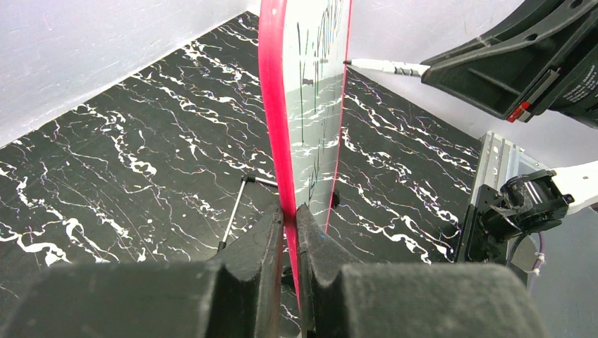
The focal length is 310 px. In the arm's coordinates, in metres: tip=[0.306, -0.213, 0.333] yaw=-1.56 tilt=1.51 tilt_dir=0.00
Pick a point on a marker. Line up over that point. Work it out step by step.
Marker: at (412, 70)
Going straight down, the gripper lands at: (288, 208)
Error right in the picture ≈ 0.107 m
Error up in the picture ≈ 0.148 m
Picture right, in the arm's axes = (cos(yaw), sin(yaw)) = (cos(-1.56), sin(-1.56)) = (0.011, -1.000)
Picture up, in the arm's axes = (-sin(yaw), cos(yaw)) = (1.000, 0.011)
Move = error right × picture right + error up × picture up = 0.107 × (0.011, -1.000) + 0.148 × (1.000, 0.011) = (0.149, -0.105) m
Target = tip + move = (0.306, -0.213) + (0.149, -0.105) = (0.455, -0.318) m
Distance to move = √(0.149² + (-0.105)²) = 0.182 m
Lined up before the move (within 0.02 m)? 0.182 ≥ 0.02, so no
